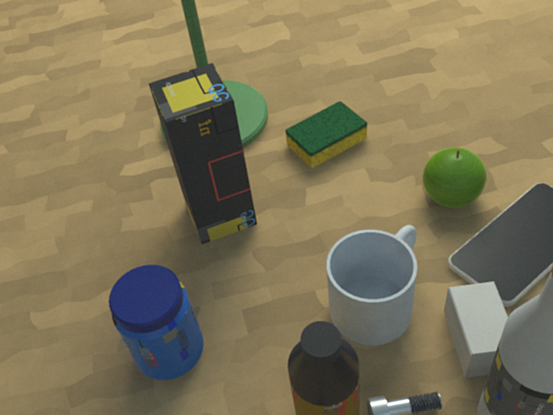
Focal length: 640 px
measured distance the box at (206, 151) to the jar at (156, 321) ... 6.9 inches
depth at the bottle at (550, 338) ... 16.4 inches
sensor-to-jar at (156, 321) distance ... 20.9 inches
